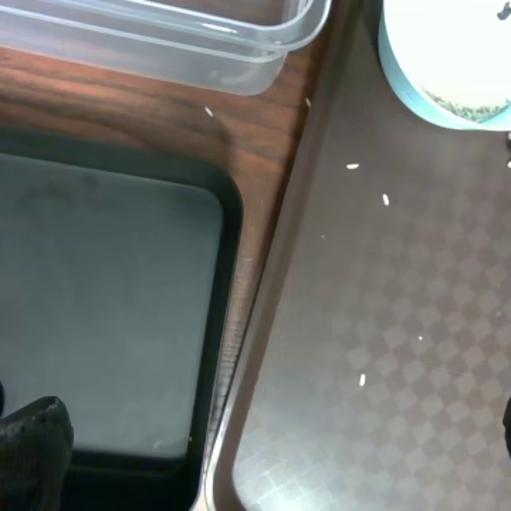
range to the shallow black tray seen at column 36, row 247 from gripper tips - 21.1cm
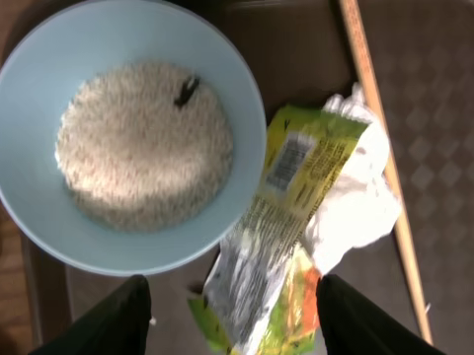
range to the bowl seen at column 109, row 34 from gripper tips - 13.3cm
